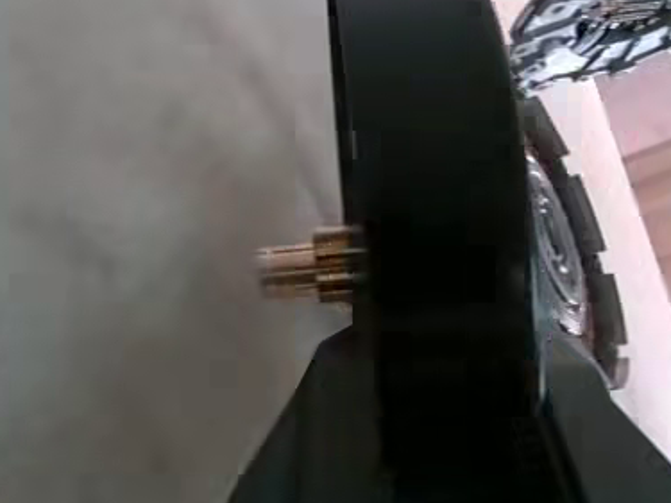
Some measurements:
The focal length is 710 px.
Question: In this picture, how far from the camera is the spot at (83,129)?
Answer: Estimated at 10.5 cm.

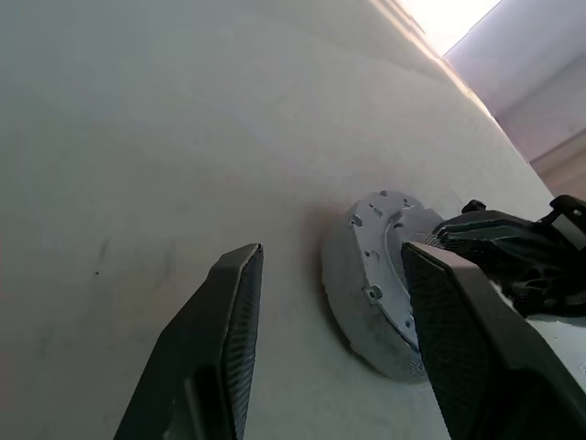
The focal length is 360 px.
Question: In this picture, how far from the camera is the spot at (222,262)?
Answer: Estimated at 8.8 cm.

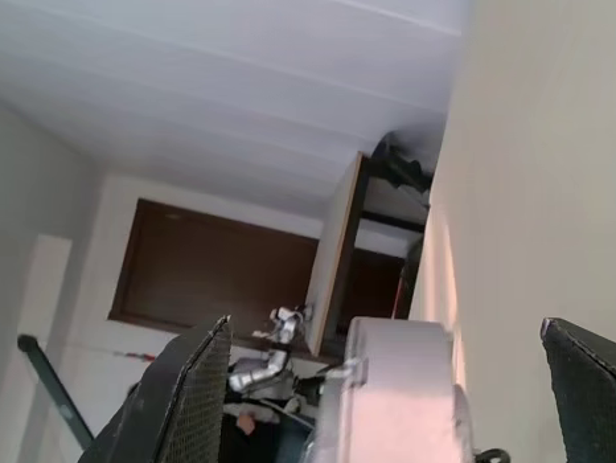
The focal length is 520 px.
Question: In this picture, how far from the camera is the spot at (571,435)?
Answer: Estimated at 9.3 cm.

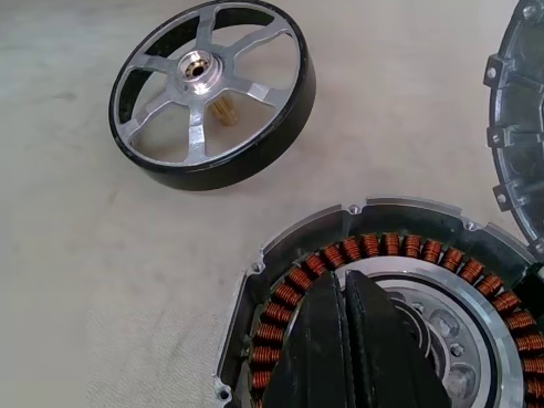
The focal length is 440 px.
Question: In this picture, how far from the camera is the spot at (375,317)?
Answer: Estimated at 7.8 cm.

